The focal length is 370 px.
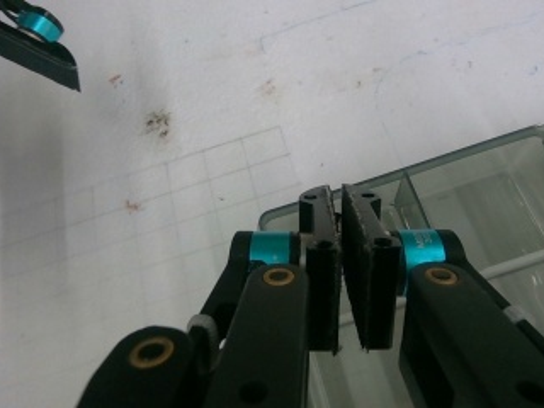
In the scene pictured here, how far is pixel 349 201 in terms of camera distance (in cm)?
9.6

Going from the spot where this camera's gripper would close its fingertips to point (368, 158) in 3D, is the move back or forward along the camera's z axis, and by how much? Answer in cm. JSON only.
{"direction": "forward", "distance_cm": 8.7}

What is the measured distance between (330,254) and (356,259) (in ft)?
0.038

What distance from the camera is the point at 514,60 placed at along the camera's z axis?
0.201 m

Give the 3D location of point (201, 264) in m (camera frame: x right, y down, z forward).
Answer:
(-0.037, 0.032, 0.198)

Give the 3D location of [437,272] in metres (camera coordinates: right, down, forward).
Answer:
(0.032, 0.013, 0.068)

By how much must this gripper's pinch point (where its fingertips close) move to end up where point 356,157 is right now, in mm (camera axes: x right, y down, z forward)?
(30, -32, 89)

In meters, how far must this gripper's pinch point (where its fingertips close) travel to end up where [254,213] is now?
0.094

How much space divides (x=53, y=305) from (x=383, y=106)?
0.699 feet

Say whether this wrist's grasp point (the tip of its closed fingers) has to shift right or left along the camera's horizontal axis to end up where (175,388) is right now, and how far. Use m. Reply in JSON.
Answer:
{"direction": "left", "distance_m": 0.029}

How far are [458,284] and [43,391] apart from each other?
210 mm

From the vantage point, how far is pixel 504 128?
0.618ft

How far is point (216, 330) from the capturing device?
2.68 inches

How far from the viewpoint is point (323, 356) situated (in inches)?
6.63

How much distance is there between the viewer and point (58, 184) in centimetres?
23.5

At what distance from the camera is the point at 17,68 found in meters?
0.281

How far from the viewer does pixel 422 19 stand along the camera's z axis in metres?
0.224

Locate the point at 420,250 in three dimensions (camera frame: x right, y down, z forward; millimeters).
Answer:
(32, 10, 77)

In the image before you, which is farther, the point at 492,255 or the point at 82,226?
the point at 82,226

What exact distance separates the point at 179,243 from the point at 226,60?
0.407 feet

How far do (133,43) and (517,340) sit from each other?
0.940 feet

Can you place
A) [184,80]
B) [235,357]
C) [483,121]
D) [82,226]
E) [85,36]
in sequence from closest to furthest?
[235,357]
[483,121]
[82,226]
[184,80]
[85,36]

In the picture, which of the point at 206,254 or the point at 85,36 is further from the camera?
the point at 85,36

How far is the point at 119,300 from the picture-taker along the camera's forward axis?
200mm

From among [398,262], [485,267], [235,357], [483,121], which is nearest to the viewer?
[235,357]

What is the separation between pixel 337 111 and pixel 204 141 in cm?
8.1
